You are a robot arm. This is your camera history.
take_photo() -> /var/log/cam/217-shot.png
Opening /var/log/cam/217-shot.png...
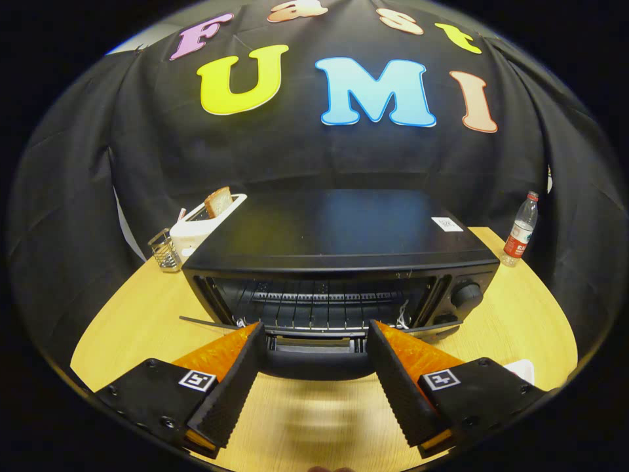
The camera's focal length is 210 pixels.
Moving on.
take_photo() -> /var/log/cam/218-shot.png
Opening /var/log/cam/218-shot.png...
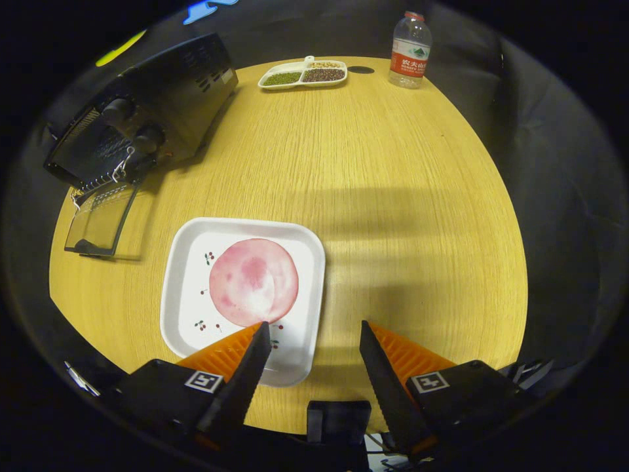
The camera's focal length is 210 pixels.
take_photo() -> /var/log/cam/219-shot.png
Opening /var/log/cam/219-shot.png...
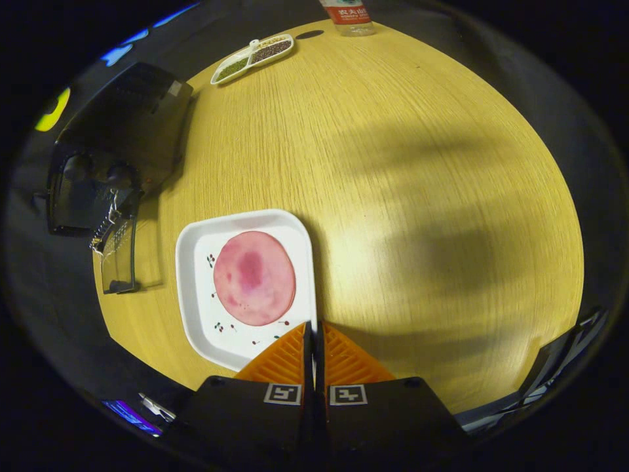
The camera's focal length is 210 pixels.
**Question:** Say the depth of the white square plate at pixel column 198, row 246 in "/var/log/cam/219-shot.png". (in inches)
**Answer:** 7 inches

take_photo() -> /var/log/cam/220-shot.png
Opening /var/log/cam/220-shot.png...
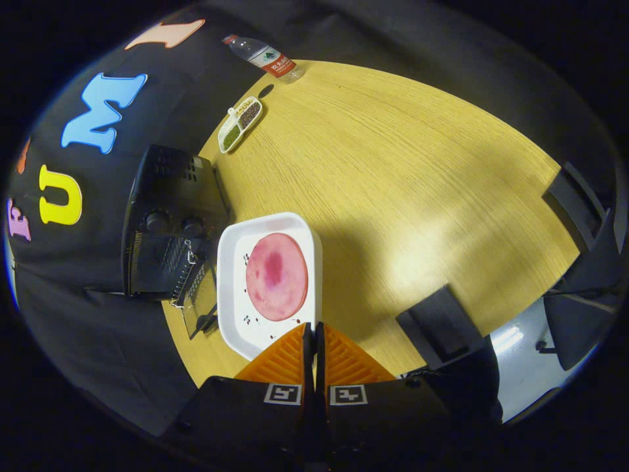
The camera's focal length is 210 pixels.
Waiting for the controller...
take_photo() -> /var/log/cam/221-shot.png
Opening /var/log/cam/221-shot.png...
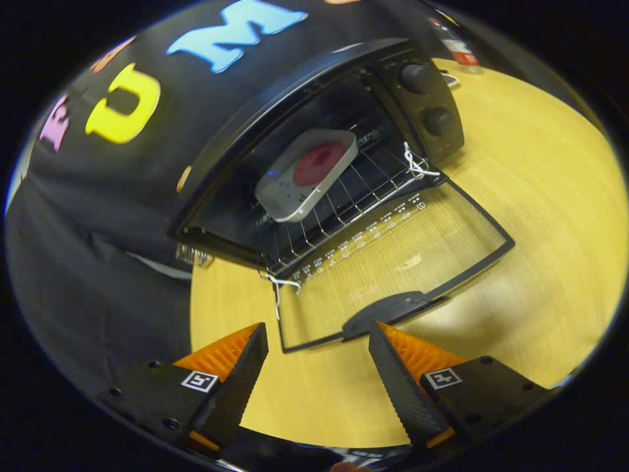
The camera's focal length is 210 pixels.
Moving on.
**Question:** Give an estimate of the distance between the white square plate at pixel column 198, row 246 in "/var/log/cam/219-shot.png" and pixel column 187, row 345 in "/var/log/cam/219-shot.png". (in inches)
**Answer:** 6 inches

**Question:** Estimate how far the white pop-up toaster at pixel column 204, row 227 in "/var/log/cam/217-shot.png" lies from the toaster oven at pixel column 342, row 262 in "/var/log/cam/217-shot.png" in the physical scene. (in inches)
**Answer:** 10 inches

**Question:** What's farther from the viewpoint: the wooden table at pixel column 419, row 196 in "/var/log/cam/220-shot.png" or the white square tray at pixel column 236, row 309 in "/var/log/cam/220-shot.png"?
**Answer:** The white square tray

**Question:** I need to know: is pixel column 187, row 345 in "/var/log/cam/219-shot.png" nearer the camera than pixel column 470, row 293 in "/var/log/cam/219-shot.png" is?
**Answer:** No

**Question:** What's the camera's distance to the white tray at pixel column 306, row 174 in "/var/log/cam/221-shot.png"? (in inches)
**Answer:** 12 inches

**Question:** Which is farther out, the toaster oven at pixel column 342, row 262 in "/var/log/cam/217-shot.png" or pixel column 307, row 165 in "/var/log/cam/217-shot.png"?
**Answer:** Pixel column 307, row 165 in "/var/log/cam/217-shot.png"

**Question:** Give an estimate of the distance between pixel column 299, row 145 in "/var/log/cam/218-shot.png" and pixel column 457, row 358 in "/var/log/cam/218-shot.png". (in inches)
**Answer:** 11 inches

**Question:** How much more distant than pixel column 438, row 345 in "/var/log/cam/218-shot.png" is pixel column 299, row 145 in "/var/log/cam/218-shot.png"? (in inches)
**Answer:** 3 inches

